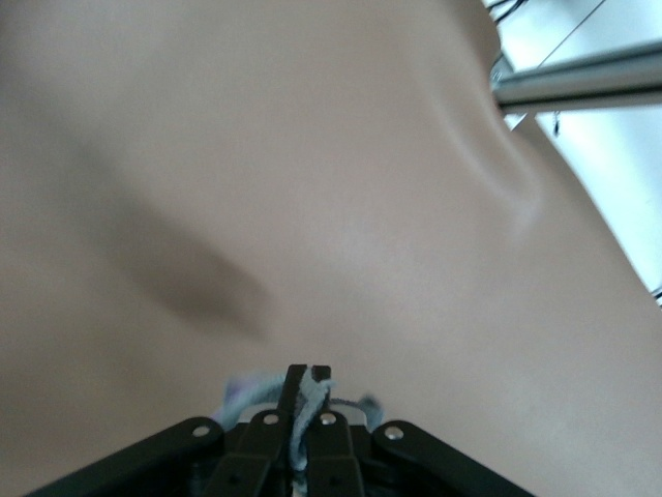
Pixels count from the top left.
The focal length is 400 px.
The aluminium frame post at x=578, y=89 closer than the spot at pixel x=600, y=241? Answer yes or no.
Yes
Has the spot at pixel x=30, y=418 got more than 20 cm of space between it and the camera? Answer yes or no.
Yes
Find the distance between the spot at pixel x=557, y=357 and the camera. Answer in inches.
25.2 in
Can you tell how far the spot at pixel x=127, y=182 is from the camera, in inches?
16.1 in
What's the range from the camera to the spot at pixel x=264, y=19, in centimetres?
40.8 cm
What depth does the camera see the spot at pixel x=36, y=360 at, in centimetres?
42.7 cm
